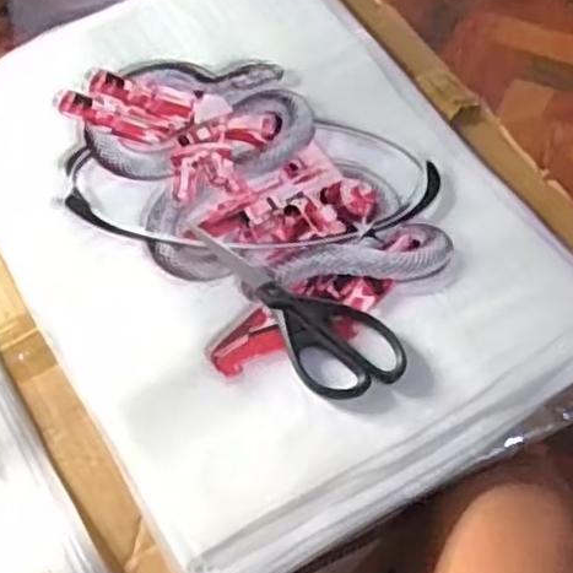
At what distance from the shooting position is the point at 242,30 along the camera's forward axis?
0.696m

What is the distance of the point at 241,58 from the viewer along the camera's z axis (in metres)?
0.682

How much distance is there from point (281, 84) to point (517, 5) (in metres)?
1.019

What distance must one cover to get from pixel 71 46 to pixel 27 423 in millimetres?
343

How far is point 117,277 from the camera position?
58.1 cm

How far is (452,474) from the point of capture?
1.626 feet

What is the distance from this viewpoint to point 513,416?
50.8cm

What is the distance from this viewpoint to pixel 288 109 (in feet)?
2.137

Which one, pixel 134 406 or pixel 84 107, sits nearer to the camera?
pixel 134 406

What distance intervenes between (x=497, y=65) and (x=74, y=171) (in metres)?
1.041

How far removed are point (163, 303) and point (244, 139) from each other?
0.157m

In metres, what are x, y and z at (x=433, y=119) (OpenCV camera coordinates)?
(0.117, -0.132, 0.638)

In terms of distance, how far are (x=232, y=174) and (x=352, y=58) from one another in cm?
15.1

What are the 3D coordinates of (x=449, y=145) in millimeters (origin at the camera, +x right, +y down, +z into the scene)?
(128, -110, 625)

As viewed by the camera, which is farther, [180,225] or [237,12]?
[237,12]

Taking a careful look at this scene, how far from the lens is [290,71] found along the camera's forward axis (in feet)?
2.205

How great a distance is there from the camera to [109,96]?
2.182ft

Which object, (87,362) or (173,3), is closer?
(87,362)

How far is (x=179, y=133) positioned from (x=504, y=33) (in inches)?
39.90

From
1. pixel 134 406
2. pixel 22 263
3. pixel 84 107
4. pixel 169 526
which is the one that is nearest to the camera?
pixel 169 526

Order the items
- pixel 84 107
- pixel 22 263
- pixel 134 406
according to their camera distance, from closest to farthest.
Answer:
pixel 134 406
pixel 22 263
pixel 84 107

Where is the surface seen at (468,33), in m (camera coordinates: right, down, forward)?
(0.341, -0.473, 1.517)

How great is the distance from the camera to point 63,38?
70.5 cm
